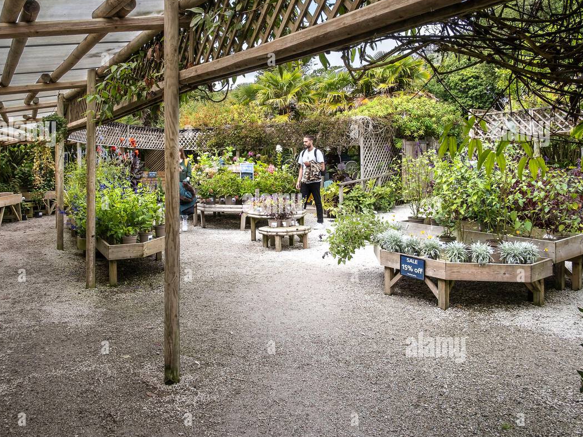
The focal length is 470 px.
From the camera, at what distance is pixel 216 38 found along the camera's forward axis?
337cm

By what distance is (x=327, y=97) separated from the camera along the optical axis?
56.2ft

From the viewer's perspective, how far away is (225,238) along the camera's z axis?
32.2 feet

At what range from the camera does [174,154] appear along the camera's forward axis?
3.39m

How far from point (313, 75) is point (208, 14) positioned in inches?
897

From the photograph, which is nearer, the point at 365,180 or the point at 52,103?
the point at 52,103

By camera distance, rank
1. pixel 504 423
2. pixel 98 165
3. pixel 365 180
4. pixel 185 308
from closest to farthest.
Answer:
pixel 504 423, pixel 185 308, pixel 98 165, pixel 365 180

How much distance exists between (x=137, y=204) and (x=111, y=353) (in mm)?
3045

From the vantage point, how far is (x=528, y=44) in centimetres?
270

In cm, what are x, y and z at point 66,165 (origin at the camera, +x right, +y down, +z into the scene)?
(-630, -149, 1286)

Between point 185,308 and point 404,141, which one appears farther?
point 404,141

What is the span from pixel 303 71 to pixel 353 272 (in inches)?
717

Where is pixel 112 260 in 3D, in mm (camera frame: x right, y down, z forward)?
(-2410, 566, 6177)

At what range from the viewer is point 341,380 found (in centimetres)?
343

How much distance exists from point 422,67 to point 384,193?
7885 mm

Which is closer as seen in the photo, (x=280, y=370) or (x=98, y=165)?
(x=280, y=370)

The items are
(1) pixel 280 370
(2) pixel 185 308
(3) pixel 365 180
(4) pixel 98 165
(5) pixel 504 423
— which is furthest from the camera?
(3) pixel 365 180

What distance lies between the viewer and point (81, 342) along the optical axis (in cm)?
415

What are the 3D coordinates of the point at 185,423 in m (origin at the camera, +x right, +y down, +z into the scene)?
(-0.65, 1.26, 2.82)

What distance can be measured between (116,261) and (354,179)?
10.1 meters

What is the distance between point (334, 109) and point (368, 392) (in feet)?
44.5

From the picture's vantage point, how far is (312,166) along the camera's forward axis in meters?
10.5

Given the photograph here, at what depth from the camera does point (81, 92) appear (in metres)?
7.58
